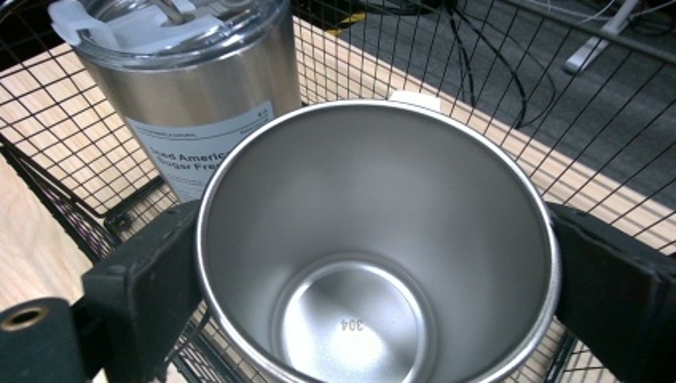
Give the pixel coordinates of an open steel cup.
375,256
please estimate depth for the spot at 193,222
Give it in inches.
~3.1 inches.
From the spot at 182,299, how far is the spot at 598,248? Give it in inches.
~3.4 inches.
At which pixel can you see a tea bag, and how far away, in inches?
I'd need a view that shows the tea bag, and this one doesn't.
